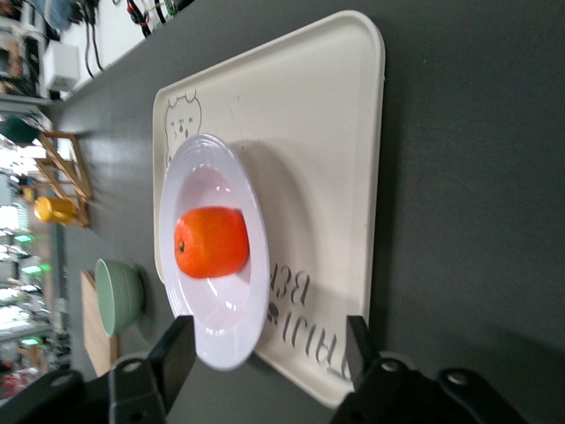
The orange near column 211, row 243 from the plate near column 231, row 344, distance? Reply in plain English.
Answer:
Around 9.4 cm, point to point.
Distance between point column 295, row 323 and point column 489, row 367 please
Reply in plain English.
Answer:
About 14.5 cm apart.
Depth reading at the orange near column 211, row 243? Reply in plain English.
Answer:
The depth is 29.0 cm.
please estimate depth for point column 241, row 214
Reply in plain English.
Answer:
I'd estimate 31.5 cm.
